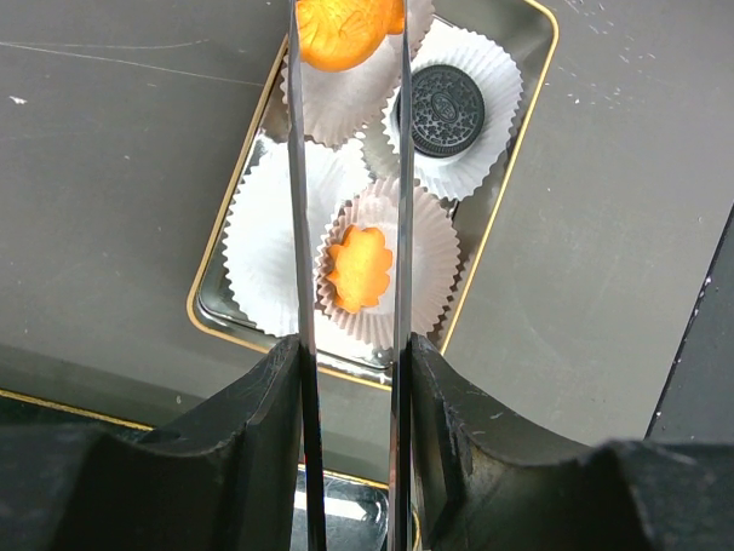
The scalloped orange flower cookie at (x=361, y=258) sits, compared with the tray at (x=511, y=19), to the left in the photo.
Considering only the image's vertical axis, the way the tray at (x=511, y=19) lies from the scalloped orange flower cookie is up.
